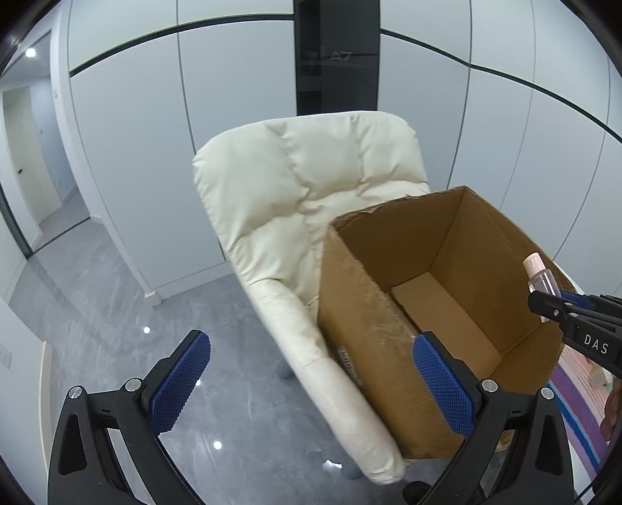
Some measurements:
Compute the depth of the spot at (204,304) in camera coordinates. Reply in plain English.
The spot at (204,304) appears at a camera distance of 962 mm.
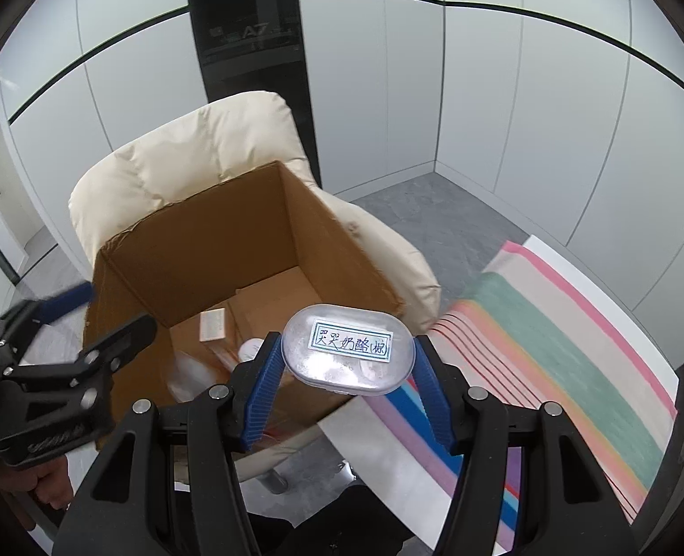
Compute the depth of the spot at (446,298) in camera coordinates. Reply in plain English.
The spot at (446,298) appears at a camera distance of 950 mm.
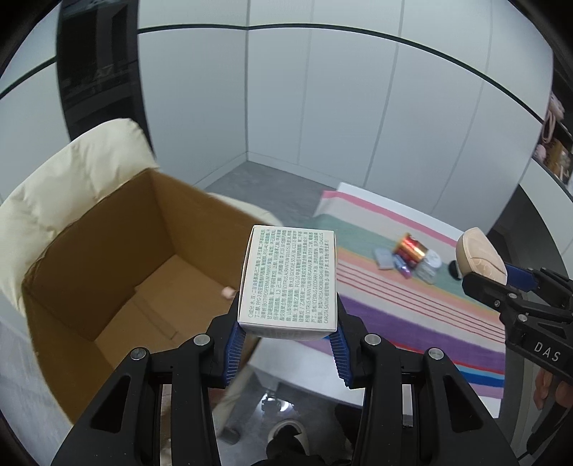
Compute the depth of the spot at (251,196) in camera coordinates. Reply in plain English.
The spot at (251,196) appears at a camera distance of 1307 mm.
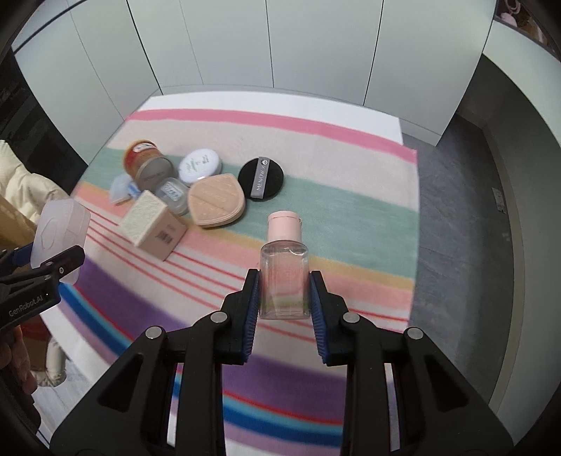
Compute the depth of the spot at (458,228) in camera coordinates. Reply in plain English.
The spot at (458,228) appears at a camera distance of 685 mm.
